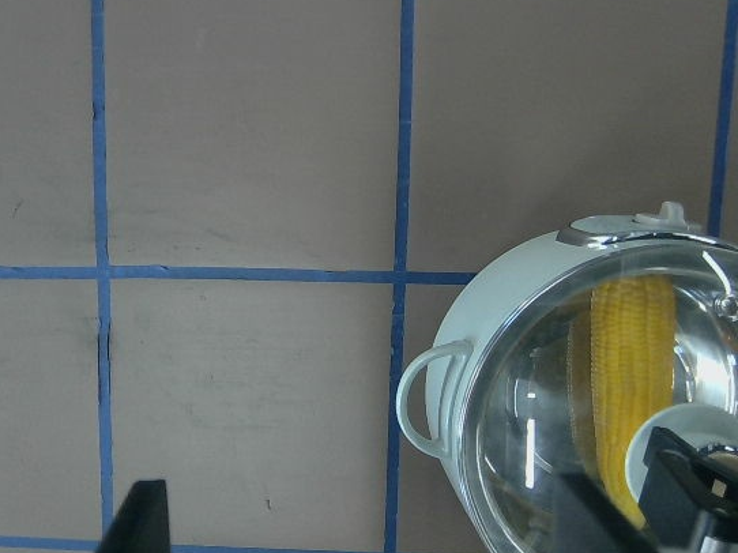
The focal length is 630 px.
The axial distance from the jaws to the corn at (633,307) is 24 centimeters.
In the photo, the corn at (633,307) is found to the right of the gripper.
